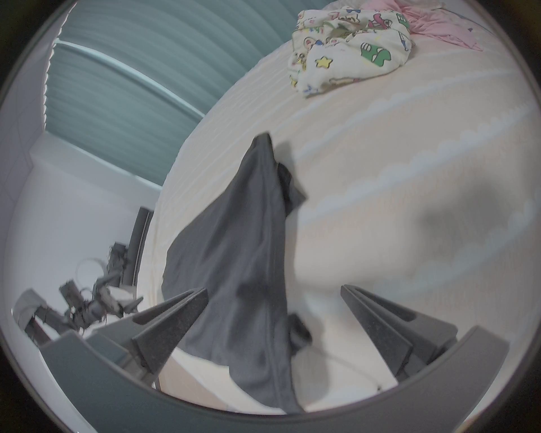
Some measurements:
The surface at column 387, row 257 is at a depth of 0.08 meters.
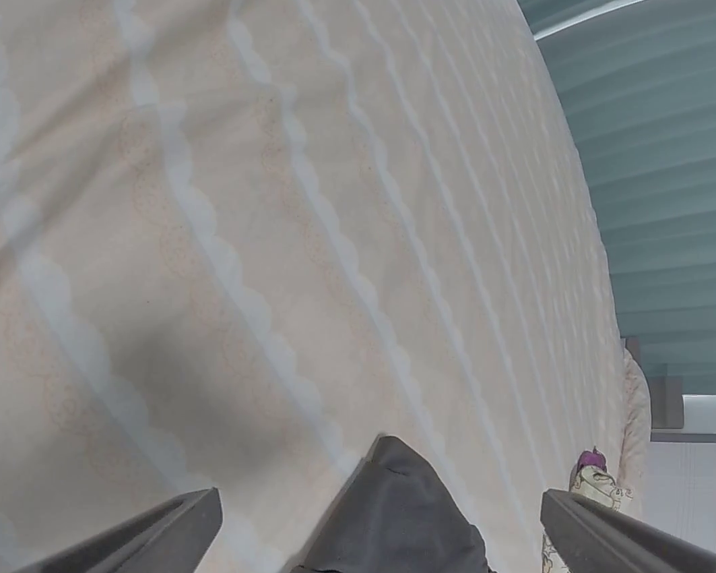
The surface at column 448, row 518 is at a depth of 0.22 meters.
